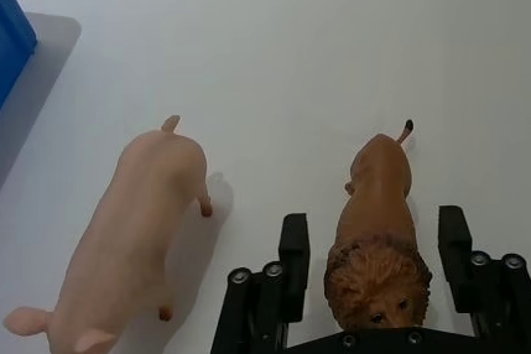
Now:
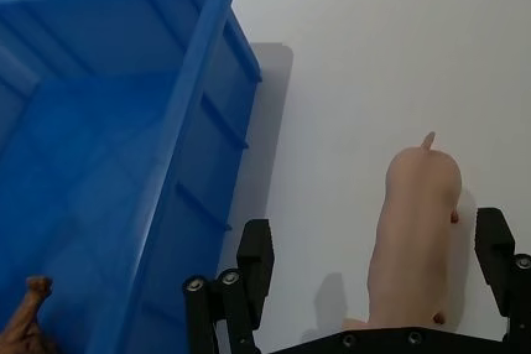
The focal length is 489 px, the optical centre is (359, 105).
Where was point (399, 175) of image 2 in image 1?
[131, 157]
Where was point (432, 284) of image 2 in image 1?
[139, 272]
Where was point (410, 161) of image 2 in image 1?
[148, 144]
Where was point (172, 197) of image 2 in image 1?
out of view
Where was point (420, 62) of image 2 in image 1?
[215, 55]
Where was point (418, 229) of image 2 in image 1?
[134, 213]
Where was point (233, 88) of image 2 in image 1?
out of view
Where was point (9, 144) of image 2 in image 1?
out of view
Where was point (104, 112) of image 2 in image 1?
out of view
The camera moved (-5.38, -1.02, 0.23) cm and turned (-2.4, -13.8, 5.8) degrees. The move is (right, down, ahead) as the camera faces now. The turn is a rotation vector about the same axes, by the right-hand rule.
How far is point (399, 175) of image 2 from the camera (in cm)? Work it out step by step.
In image 1: (131, 157)
Lens distortion: small
Corrected for the turn = (131, 157) rotated by (2.4, 13.8, -5.8) degrees = (267, 148)
Parallax in x = 267 − 399 = -132 px
Pixels from centre = 267 − 359 = -92 px
Depth = (focal length × move right − pixels from centre × move ahead) / parallax = (489 × (-5.38) − (-92) × 0.23) / (-132) = (-2630.82 − (-21.16)) / (-132) = -2609.66 / (-132) = 19.8 cm
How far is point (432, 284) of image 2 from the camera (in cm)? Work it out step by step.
In image 1: (139, 272)
Lens distortion: small
Corrected for the turn = (139, 272) rotated by (2.4, 13.8, -5.8) degrees = (286, 253)
Parallax in x = 286 − 432 = -146 px
Pixels from centre = 286 − 359 = -73 px
Depth = (focal length × move right − pixels from centre × move ahead) / parallax = (489 × (-5.38) − (-73) × 0.23) / (-146) = (-2630.82 − (-16.79)) / (-146) = -2614.03 / (-146) = 17.9 cm
